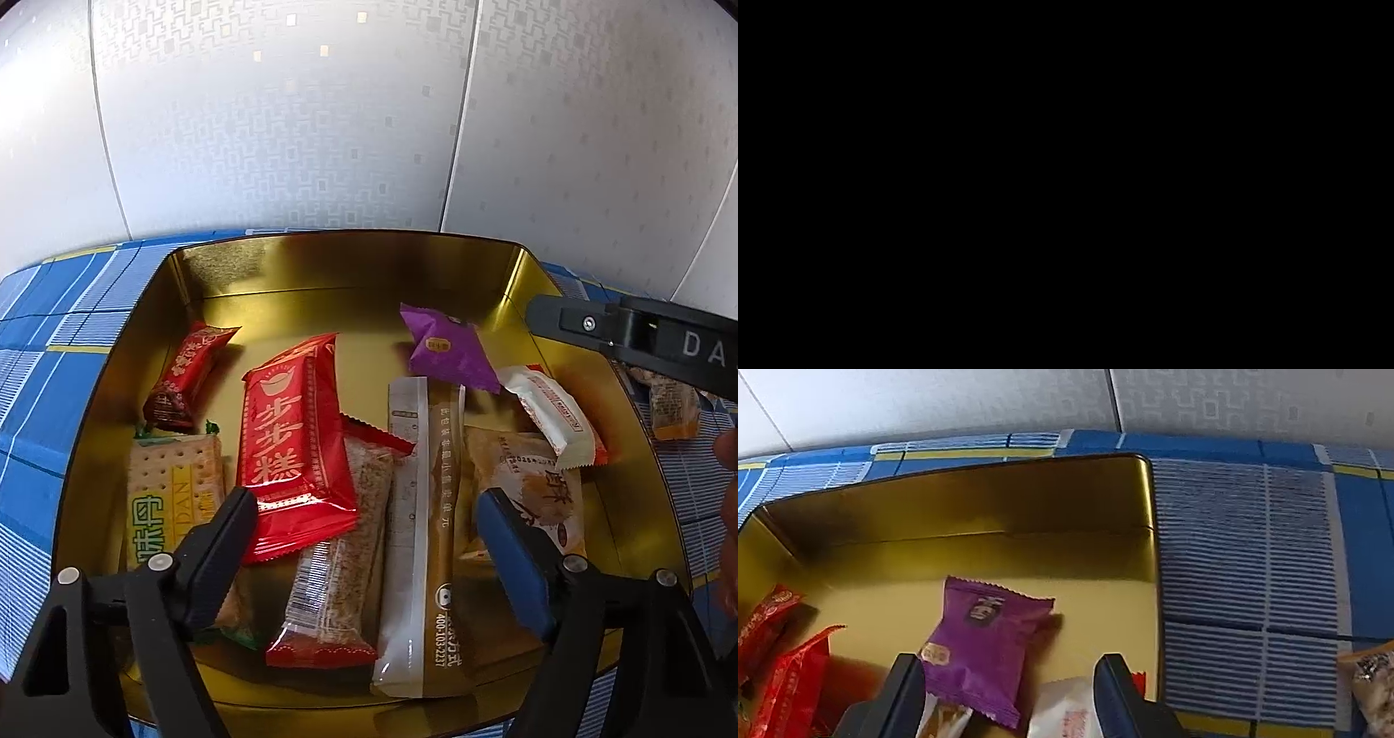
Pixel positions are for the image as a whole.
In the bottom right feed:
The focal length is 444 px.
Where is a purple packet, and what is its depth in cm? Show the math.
Pixel: (983, 648)
Edge pixels: (929, 636), (1027, 664)
Span in pixels = sqrt((1027 - 929)^2 + (664 - 636)^2) = 102 px
Physical span ≈ 5.0 cm
Distance = focal length * physical span / span in pixels = 444 * 5.0 / 102 = 21.8 cm
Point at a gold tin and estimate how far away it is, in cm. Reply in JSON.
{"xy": [1019, 504], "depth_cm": 27.6}
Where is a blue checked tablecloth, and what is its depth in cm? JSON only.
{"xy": [1271, 591], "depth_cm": 20.7}
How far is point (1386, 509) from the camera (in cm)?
20.8
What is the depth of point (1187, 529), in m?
0.25
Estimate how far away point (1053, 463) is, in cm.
25.1
